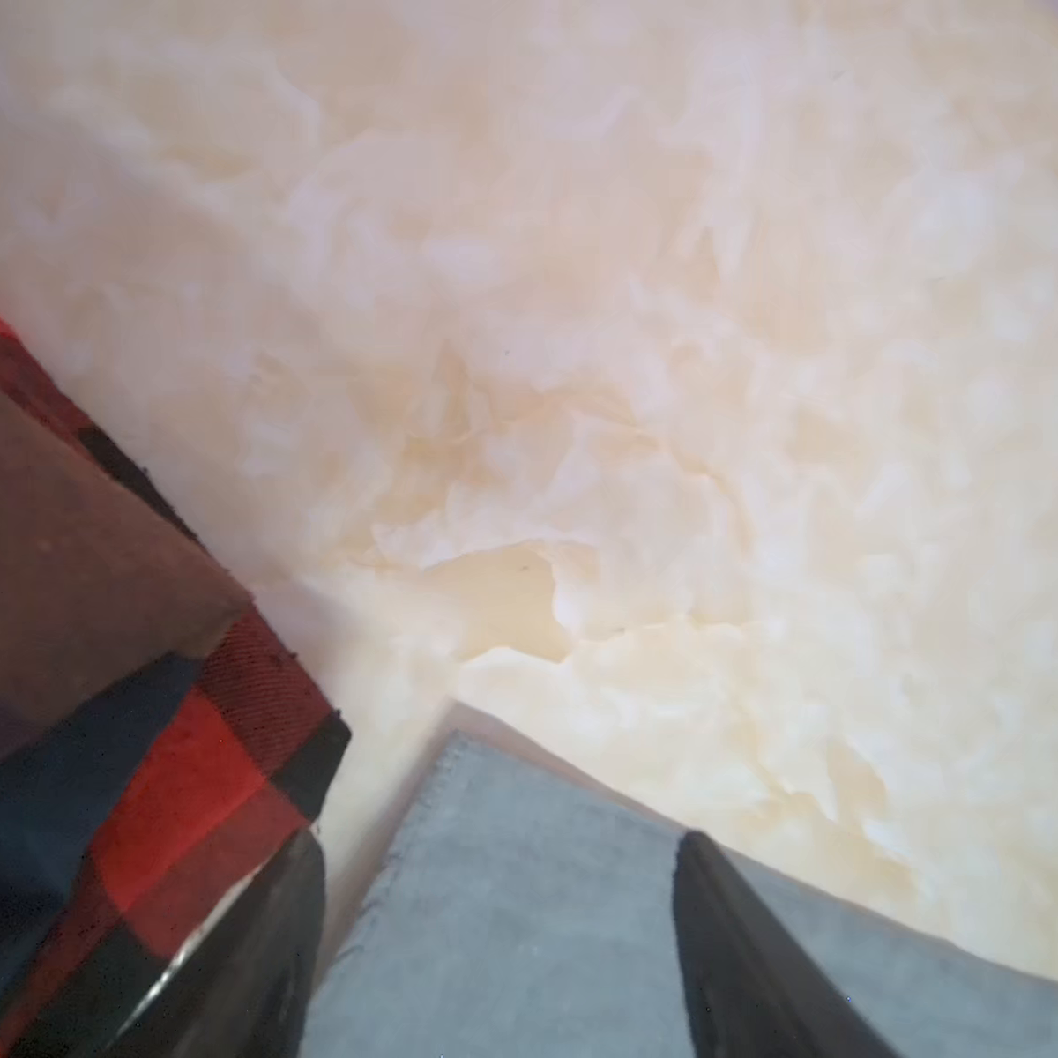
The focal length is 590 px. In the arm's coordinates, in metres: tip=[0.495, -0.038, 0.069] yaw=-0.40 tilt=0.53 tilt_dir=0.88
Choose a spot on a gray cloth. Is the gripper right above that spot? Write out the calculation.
Gray cloth: pixel (507, 953)
Spot straight below the gripper: (449, 752)
Gap right in the picture: about 0.016 m
Gap up in the picture: about -0.050 m
Picture right, in the arm's axes = (cos(yaw), sin(yaw)) = (cos(-0.40), sin(-0.40)) = (0.921, -0.389)
Picture up, in the arm's axes = (-sin(yaw), cos(yaw)) = (0.389, 0.921)
Move = gap right * picture right + gap up * picture up = 0.016 * (0.921, -0.389) + (-0.050) * (0.389, 0.921) = (-0.005, -0.052) m
New position = tip + move = (0.495, -0.038) + (-0.005, -0.052) = (0.490, -0.090) m
Distance to move = sqrt((-0.005)^2 + (-0.052)^2) = 0.052 m
Lined up (within 0.02 m)? 0.052 >= 0.02, so no
